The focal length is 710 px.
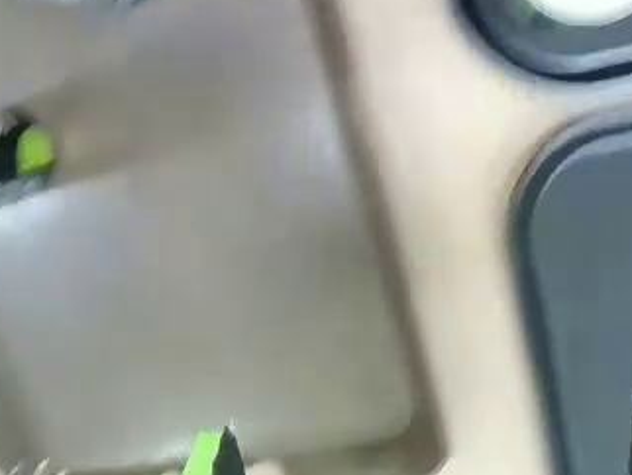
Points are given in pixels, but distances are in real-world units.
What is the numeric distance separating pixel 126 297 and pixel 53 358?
0.069 m

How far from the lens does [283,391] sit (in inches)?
15.08

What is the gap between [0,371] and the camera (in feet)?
1.364

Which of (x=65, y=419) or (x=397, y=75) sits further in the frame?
(x=65, y=419)

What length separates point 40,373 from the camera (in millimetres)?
412

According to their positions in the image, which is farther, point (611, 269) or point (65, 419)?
point (65, 419)

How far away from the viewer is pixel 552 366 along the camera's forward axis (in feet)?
1.152

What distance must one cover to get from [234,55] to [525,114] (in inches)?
5.68

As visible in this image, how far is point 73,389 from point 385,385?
0.190 m

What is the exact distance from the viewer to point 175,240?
0.371 metres

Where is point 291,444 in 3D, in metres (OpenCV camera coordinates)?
(-0.015, 0.117, 0.391)

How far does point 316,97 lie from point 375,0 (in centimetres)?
5.4

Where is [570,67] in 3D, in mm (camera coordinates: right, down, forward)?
(119, -81, 313)

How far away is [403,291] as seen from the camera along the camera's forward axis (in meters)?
0.356

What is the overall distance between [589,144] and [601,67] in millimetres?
38

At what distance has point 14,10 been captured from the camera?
1.163 ft

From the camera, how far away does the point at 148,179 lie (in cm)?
36.5

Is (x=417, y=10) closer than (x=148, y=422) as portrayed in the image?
Yes

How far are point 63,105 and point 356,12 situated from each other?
0.535 feet

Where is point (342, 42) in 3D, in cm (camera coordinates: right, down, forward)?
(1.2, -9.3, 33.0)

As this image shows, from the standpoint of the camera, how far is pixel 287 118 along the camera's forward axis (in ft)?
1.126
